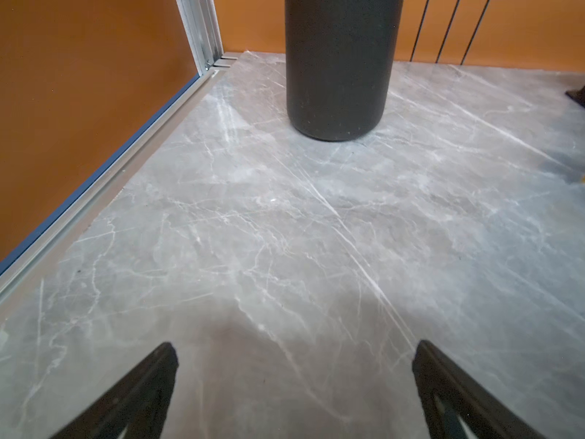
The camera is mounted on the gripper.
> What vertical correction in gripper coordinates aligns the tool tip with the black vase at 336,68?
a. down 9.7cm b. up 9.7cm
b. up 9.7cm
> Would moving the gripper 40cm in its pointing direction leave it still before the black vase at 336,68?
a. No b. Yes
a. No
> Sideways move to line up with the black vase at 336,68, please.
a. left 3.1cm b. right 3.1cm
b. right 3.1cm
